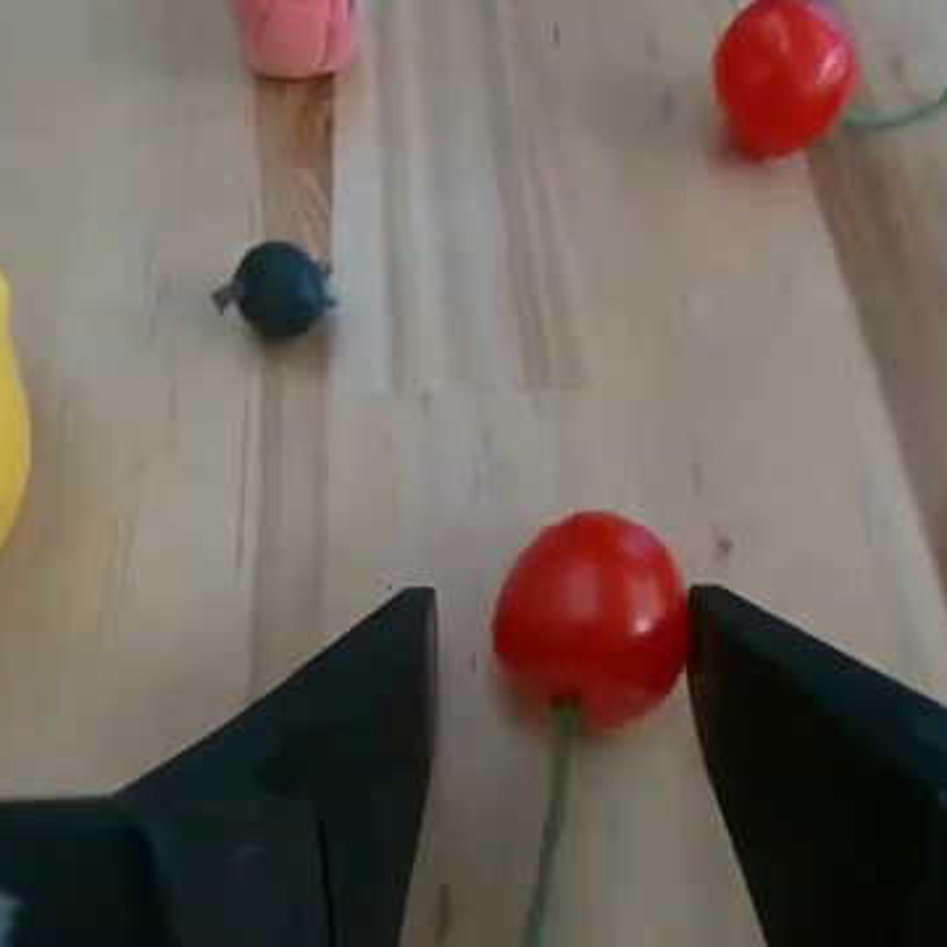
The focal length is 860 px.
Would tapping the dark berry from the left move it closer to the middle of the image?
yes
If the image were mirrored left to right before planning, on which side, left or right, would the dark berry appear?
right
